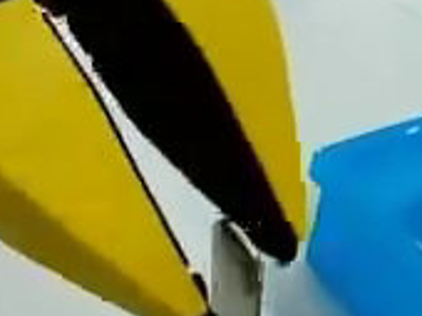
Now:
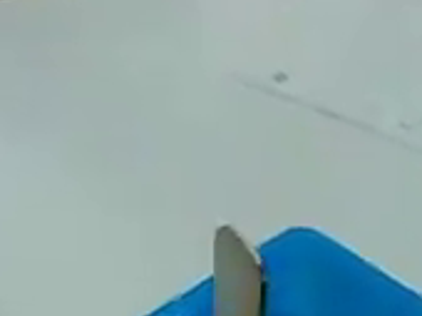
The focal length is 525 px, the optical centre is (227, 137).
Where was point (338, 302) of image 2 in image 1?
out of view
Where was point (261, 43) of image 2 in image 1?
out of view
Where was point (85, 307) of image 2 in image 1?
hidden
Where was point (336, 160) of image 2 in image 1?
out of view
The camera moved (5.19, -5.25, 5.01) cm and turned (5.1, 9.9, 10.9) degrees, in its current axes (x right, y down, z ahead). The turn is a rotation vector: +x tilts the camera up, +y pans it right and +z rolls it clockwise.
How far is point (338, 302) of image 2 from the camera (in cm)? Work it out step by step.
Match in image 1: out of view, so can't triangulate
Depth ≈ 19.8 cm
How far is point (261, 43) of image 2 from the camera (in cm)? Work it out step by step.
Match in image 1: out of view, so can't triangulate
Depth ≈ 54.2 cm
